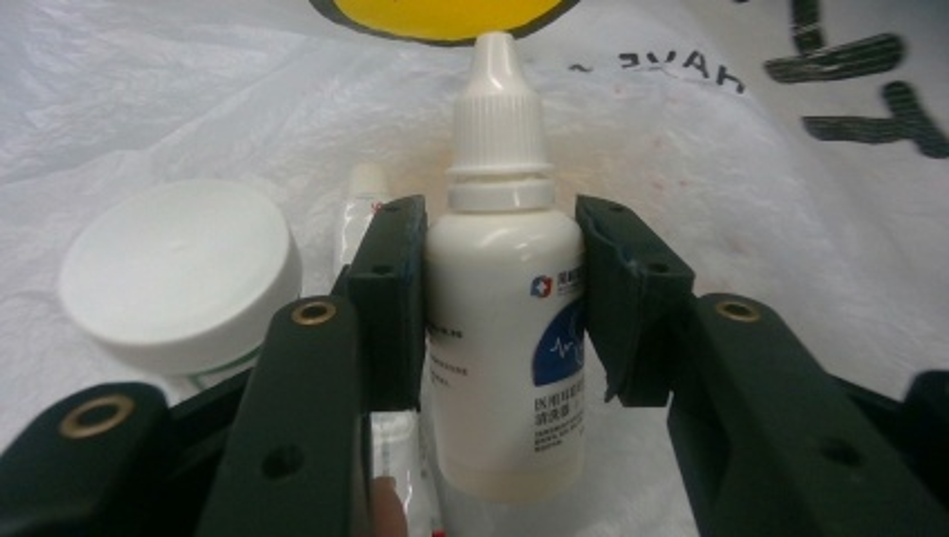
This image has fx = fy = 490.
If you stretched a string from the small tube at (365,191) straight to the white dropper bottle at (504,345), how long would it be? 8.3 centimetres
Could you tell me the width of the white dropper bottle? 3.1 centimetres
Check the length of the white dropper bottle. 9.9 centimetres
Which of the two, the white round-lidded jar or the small tube, is further from the camera? the small tube
